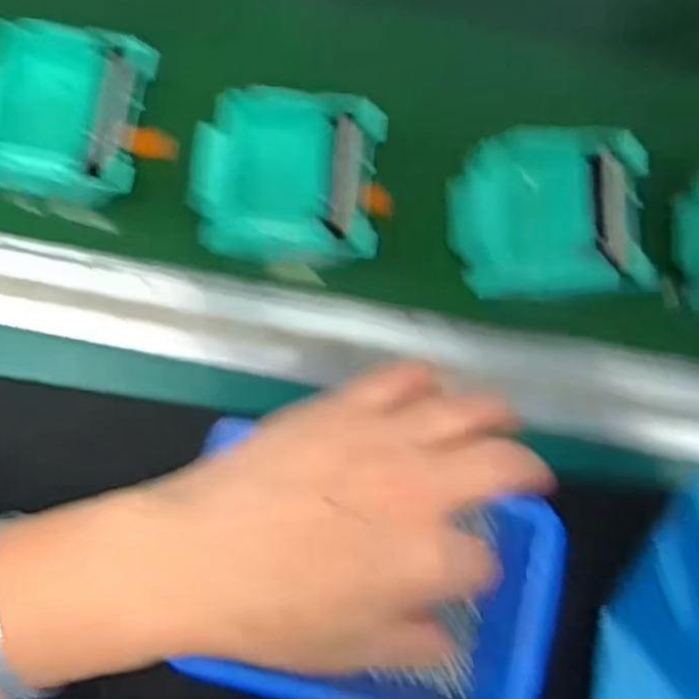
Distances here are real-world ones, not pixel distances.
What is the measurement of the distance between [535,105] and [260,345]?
33.7cm

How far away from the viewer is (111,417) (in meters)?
0.34

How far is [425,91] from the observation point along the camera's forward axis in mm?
610

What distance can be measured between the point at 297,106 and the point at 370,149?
4.1cm

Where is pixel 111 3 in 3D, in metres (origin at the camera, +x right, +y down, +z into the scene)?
(-0.206, -0.295, 0.577)

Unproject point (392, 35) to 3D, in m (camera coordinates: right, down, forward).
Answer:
(0.029, -0.263, 0.604)

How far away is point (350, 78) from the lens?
625mm

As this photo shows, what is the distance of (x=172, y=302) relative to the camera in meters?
0.34

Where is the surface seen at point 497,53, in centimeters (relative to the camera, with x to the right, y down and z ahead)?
(10.8, -23.1, 57.7)

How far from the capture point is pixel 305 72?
62.9 centimetres

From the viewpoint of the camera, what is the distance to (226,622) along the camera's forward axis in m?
0.24

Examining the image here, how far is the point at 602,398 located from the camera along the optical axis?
0.42m

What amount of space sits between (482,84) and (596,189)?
249 mm

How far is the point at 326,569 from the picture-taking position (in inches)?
9.66

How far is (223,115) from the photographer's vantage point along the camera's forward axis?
33.4cm
